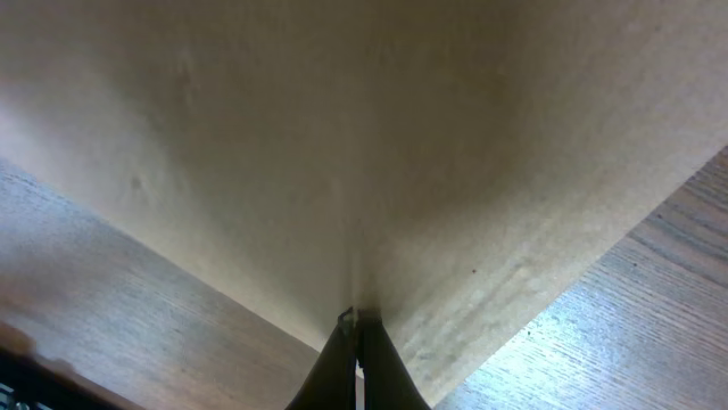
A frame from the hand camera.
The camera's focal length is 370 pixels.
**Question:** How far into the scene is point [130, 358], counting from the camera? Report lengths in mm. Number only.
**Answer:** 289

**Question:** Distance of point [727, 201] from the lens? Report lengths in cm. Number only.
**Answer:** 15.5

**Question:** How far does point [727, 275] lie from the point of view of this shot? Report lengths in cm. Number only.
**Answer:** 16.5

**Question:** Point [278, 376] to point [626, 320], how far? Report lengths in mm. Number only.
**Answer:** 213

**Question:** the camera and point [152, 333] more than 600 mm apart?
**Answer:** Nope

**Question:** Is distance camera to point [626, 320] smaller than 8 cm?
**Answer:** Nope

